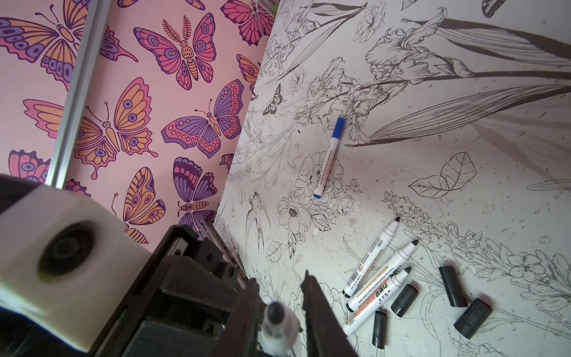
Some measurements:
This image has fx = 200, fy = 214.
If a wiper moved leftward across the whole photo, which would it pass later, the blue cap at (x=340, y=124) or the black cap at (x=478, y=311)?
the blue cap
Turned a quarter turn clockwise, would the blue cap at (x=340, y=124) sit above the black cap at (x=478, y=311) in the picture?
yes
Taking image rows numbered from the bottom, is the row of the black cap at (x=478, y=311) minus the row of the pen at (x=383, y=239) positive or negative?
negative
